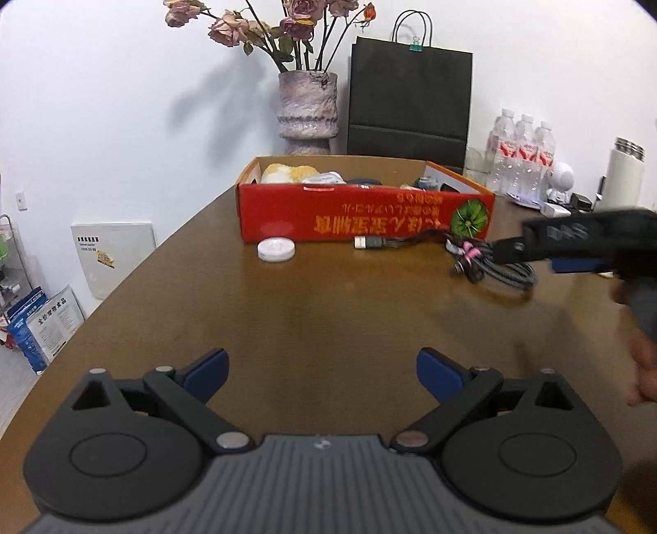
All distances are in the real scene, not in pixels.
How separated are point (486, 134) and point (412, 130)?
247mm

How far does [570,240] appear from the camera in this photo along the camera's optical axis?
132mm

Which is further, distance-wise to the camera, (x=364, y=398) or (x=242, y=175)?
(x=242, y=175)

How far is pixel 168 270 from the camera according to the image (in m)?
0.298

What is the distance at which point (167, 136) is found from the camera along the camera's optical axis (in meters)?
0.703

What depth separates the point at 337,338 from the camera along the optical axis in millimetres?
222

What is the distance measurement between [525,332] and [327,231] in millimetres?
239

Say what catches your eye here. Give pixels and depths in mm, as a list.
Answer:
- white round case (276, 249): 324 mm
- bare brown table (329, 312): 249 mm

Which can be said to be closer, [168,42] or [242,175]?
[242,175]

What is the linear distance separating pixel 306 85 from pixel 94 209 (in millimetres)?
829

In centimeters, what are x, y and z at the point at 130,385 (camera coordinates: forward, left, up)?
(8.0, 6.3, -3.6)

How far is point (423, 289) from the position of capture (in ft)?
0.926

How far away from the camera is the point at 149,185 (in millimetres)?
779

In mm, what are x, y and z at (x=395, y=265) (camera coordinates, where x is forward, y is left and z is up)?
(322, -75, 10)

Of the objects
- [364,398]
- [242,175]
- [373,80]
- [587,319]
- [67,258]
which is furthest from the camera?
[67,258]

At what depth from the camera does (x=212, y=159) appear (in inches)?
28.93

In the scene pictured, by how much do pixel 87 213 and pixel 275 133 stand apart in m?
0.743

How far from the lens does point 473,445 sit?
0.053 meters
